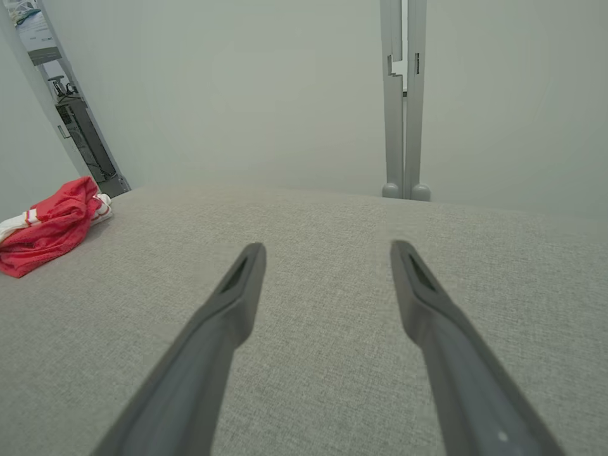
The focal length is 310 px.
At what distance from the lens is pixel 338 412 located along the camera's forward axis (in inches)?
6.87

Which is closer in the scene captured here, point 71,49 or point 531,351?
point 531,351

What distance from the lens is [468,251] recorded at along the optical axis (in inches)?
10.71

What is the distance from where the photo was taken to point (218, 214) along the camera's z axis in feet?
1.356

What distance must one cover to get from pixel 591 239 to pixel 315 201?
0.286 m

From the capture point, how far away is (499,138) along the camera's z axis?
0.564 m

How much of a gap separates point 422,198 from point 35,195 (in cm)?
94.6

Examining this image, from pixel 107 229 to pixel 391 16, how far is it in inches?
22.83

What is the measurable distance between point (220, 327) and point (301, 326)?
0.161 metres

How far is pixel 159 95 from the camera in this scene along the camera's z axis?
0.878 meters

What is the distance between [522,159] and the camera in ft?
1.855

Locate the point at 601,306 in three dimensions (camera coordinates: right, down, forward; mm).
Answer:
(204, 54, 201)

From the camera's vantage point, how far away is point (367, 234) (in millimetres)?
318

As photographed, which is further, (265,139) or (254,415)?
(265,139)

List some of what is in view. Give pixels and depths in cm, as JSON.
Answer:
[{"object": "garment", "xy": [40, 228], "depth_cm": 38.5}]

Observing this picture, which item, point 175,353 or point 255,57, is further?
point 255,57

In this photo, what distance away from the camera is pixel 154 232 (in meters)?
0.401

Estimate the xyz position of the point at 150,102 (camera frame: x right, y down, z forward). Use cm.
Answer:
(-44.1, -36.0, 90.6)
